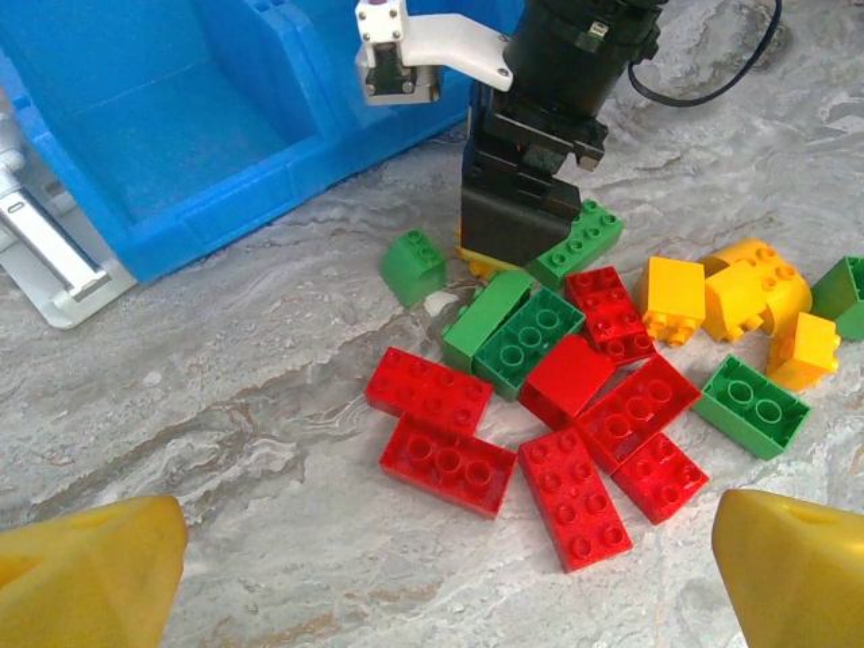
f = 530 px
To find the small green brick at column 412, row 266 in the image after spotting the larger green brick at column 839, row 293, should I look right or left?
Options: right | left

left

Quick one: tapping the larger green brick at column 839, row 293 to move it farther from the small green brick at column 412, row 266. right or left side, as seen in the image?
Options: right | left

left

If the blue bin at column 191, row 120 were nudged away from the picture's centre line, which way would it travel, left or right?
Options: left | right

left

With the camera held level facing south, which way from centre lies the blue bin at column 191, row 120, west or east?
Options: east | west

east

